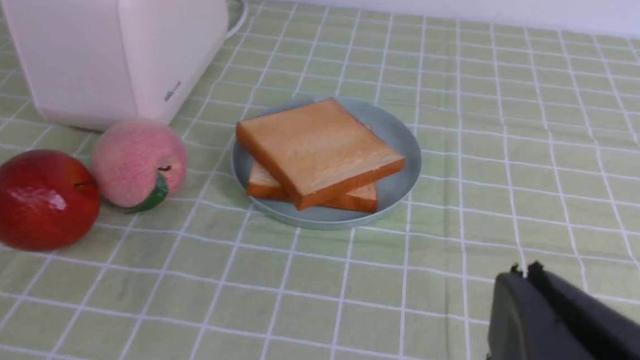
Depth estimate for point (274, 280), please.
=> 0.405 m
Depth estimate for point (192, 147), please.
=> 0.528 m
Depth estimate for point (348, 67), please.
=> 0.642 m
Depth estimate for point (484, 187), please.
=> 0.486 m
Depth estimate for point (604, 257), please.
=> 0.423 m
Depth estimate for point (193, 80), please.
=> 0.562 m
